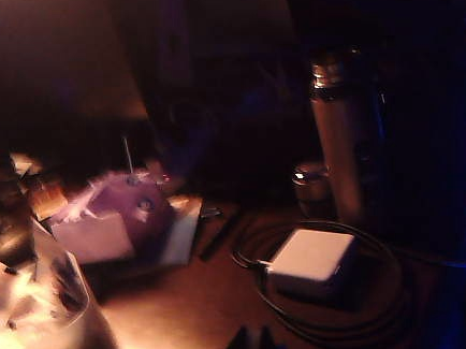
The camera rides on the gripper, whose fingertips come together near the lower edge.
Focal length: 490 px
### Would moving the gripper 10 centimetres in its pointing direction leave it still before the flat white block located at column 312, row 256? Yes or no?
yes

### Looking at the image, how far left or right of the fingertips is the flat white block located at column 312, row 256?
Close to 1.8 centimetres to the right.

